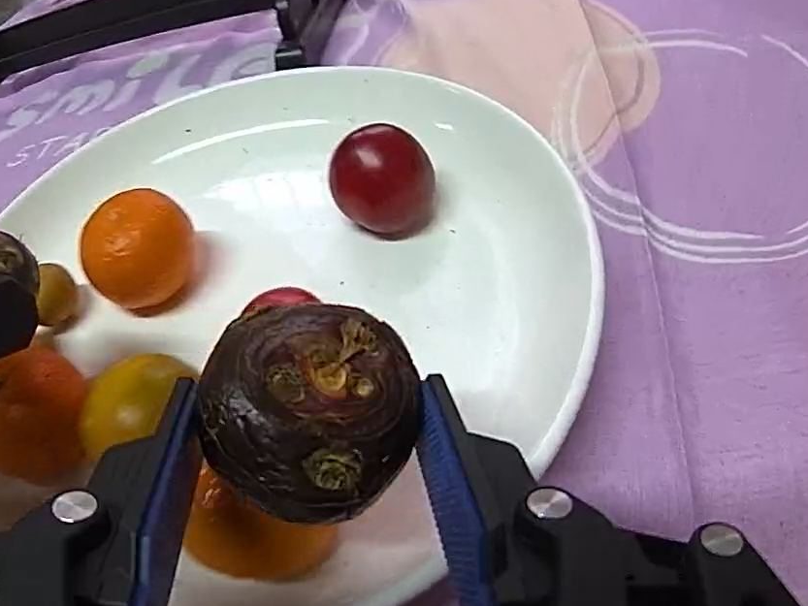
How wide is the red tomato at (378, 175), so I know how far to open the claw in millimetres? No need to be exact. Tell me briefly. 38 millimetres
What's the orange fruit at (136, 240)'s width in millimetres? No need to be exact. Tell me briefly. 45 millimetres wide.
